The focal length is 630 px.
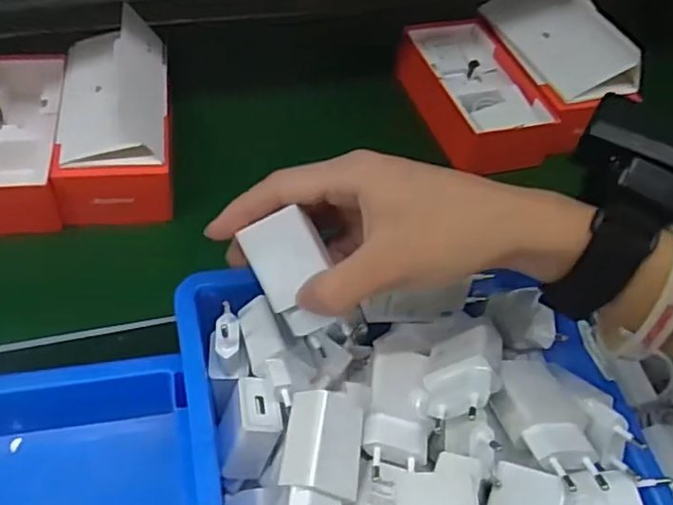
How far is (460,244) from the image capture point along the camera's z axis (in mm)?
295

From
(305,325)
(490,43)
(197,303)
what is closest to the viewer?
(305,325)

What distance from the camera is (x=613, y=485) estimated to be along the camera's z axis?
1.067ft

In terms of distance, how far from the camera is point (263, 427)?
0.324m

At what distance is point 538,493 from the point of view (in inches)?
12.18

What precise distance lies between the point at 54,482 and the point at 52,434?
0.029m

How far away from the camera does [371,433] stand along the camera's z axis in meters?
0.324

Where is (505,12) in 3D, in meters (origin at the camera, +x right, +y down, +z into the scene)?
(0.173, -0.247, 0.680)

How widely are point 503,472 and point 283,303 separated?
0.139m

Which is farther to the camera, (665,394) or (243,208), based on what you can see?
(665,394)

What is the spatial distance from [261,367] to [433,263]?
11.6 centimetres

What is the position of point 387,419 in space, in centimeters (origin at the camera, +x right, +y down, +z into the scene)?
(2.6, 8.7, 32.9)

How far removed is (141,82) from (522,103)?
13.78 inches

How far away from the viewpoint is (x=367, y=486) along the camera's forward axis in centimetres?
31.8

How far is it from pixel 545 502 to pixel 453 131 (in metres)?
0.371

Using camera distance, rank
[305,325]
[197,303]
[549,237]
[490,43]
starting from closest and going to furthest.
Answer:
[549,237]
[305,325]
[197,303]
[490,43]

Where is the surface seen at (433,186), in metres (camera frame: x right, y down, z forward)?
(0.044, -0.030, 0.298)

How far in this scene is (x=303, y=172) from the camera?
31.3 centimetres

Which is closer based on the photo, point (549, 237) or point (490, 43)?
point (549, 237)

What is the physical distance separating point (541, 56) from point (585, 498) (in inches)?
17.89

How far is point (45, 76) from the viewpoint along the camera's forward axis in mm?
612

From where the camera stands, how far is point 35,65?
0.604 meters

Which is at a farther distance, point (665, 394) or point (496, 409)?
point (665, 394)
